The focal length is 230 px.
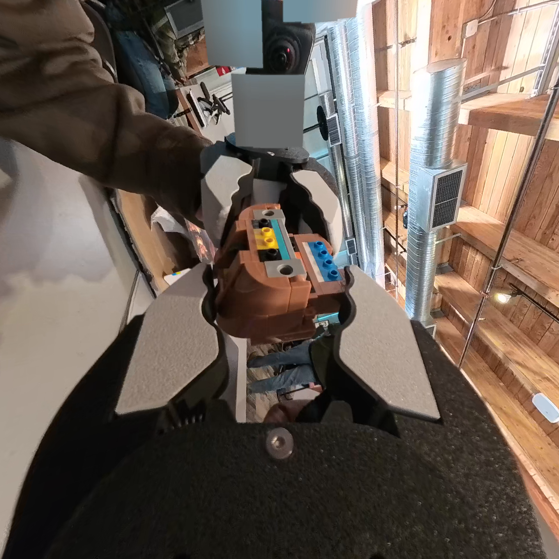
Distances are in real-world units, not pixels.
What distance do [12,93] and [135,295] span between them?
0.27m

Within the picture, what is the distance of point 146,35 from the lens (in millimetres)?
1337

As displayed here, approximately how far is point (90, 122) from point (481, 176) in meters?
3.85

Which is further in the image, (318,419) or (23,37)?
(318,419)

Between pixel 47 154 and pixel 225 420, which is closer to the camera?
pixel 225 420

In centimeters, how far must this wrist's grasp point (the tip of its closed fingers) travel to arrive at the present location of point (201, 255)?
41.3

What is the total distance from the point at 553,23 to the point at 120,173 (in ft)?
10.53

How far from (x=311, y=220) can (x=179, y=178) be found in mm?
165

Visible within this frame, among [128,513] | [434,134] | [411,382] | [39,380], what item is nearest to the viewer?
[128,513]

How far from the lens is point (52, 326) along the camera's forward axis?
26.1 centimetres

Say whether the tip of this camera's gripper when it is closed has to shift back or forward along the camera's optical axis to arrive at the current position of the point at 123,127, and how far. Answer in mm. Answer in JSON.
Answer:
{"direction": "forward", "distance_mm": 88}

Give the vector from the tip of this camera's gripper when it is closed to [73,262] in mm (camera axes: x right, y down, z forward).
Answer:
(-270, -15, 163)

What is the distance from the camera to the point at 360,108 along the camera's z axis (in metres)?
4.04

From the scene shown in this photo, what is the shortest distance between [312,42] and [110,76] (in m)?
0.22

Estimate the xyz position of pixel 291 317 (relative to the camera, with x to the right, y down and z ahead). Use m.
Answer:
(0.005, 0.017, 0.104)

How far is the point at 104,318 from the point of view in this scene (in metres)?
0.33

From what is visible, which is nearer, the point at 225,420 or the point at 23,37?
the point at 225,420

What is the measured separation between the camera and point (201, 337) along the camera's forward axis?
0.08 metres

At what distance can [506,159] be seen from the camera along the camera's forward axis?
245.8 centimetres

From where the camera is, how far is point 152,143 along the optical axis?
238 millimetres

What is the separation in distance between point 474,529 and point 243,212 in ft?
0.41

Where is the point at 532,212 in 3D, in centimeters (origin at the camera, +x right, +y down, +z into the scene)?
(255.8, -67.9, 237.2)

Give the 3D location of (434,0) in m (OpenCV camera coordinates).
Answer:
(1.367, -2.466, 2.072)

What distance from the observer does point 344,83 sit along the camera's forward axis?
14.130 ft

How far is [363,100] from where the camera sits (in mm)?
3889

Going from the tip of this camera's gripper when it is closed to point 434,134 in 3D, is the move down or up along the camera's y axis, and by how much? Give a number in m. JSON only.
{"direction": "up", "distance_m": 1.359}

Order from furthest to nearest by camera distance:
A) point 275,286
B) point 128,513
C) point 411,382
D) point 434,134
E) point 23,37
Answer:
1. point 434,134
2. point 23,37
3. point 275,286
4. point 411,382
5. point 128,513
